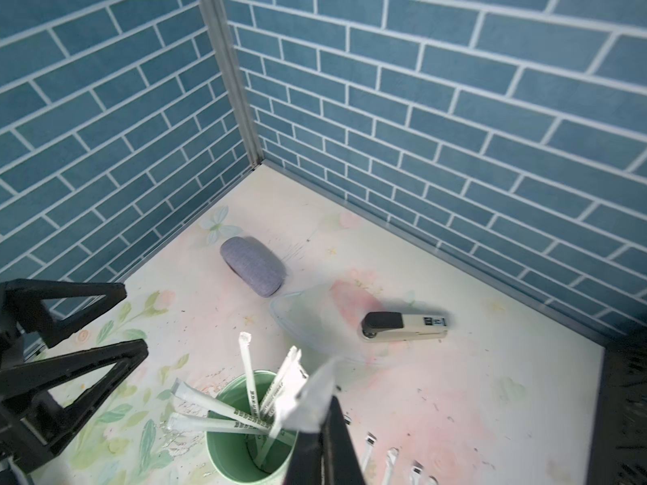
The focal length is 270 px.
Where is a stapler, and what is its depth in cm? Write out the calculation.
Pixel: (383, 325)
Edges: (361, 326), (447, 326)
Size in pixels = 447 - 361 = 86 px
True size ≈ 15.0 cm
Depth = focal length · true size / size in pixels = 270 · 15.0 / 86 = 47.1 cm
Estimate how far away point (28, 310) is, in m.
0.197
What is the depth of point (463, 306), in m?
0.524
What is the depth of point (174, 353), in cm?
50.3
